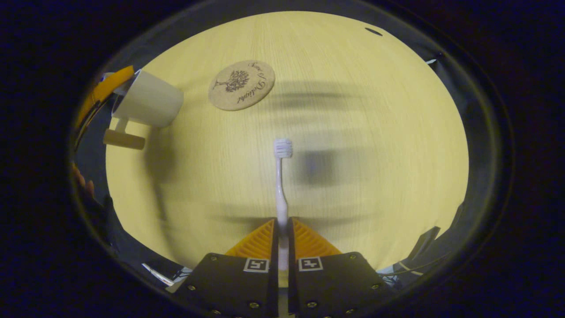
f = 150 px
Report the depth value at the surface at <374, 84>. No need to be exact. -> 0.14m
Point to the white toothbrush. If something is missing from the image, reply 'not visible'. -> <282, 207>
